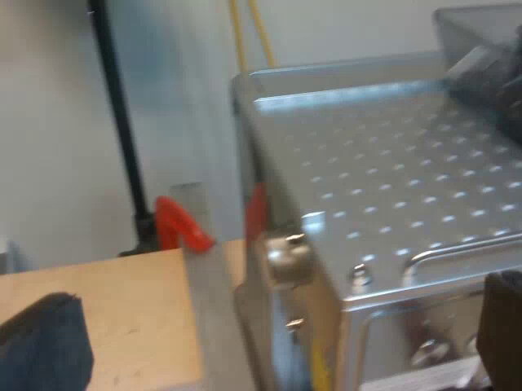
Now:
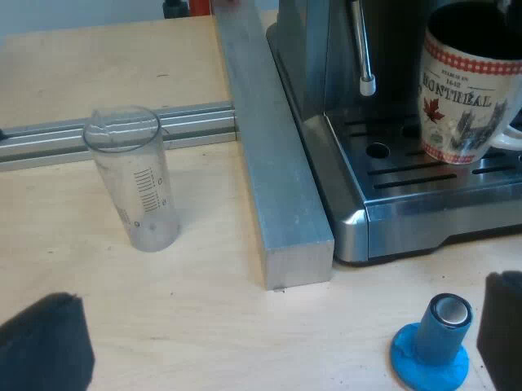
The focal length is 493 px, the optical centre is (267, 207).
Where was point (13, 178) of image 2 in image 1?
out of view
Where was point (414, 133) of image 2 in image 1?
out of view
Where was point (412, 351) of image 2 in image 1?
out of view
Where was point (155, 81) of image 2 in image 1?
[126, 339]
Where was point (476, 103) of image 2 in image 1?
out of view
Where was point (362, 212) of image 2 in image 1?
out of view
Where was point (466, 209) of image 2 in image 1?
out of view
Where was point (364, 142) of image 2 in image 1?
out of view
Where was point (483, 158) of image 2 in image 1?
out of view
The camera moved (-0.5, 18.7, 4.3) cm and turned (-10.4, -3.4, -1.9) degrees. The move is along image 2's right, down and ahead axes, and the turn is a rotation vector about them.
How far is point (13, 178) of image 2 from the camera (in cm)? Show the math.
In image 1: out of view, so can't triangulate
Estimated depth ≈ 46.2 cm
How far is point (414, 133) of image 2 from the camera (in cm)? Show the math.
In image 1: out of view, so can't triangulate
Estimated depth ≈ 41.2 cm
